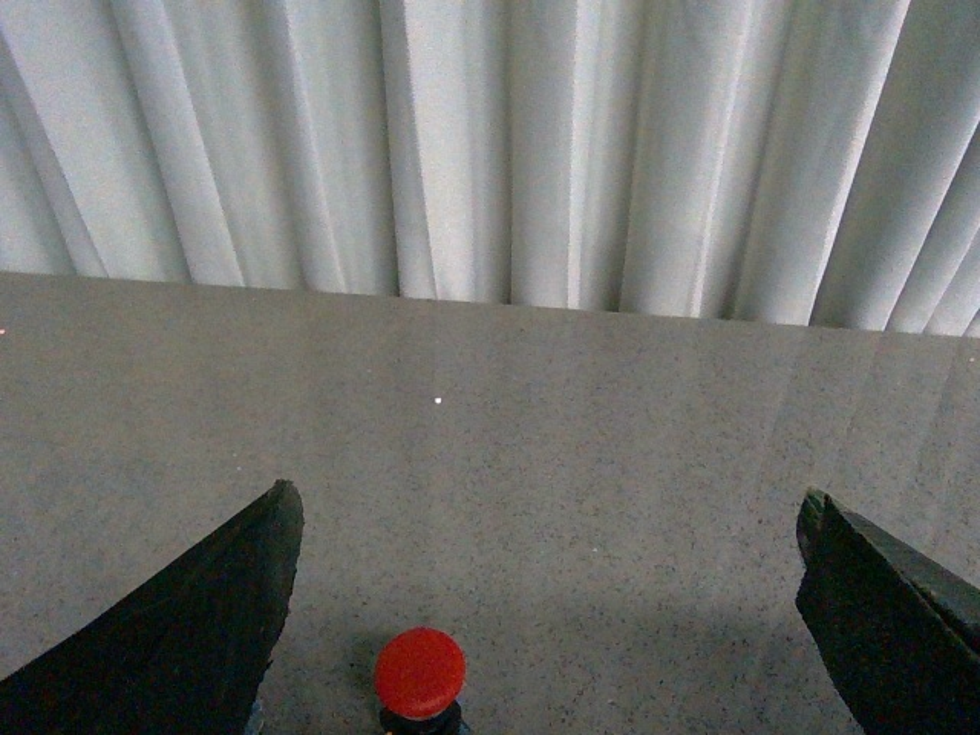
fingers-to-round red cap at (421, 671) vertical offset, gripper frame = down 16cm
the round red cap at (421, 671) left-right relation to gripper = left
forward gap from the gripper tips along the gripper's axis to the round red cap at (421, 671) = 8cm
